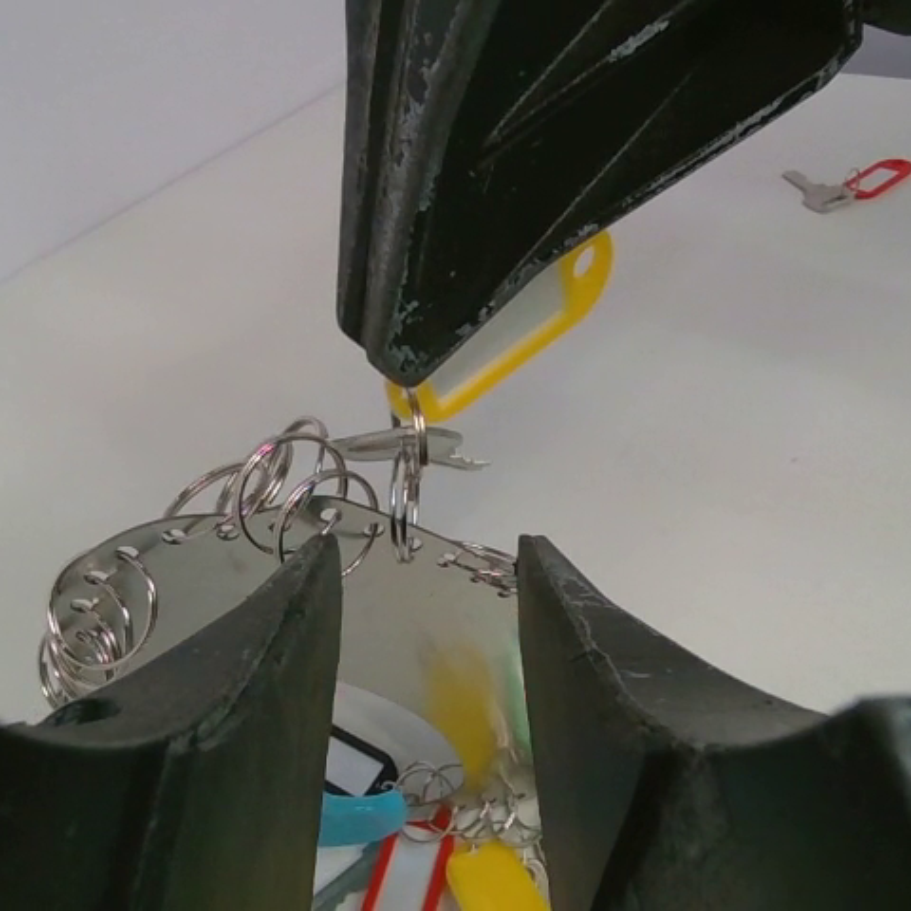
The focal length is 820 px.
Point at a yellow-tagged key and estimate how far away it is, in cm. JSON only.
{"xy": [484, 873], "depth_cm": 24.7}
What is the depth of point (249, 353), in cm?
48.0
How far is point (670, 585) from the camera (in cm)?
31.0
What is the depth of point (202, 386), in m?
0.466
